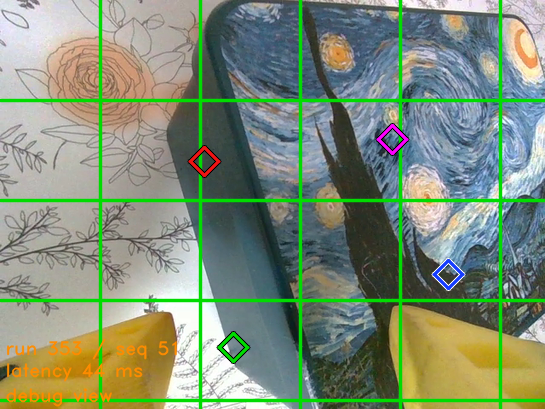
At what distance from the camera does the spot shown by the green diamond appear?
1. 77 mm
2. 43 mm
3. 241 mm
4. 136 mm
4. 136 mm
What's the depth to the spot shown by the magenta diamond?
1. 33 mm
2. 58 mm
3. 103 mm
3. 103 mm
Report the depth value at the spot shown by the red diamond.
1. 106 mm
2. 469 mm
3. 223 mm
1. 106 mm
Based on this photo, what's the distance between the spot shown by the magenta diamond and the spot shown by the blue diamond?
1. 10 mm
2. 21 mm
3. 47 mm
3. 47 mm
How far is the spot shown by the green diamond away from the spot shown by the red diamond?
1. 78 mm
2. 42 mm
1. 78 mm
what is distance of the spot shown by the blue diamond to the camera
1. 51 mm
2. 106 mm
2. 106 mm
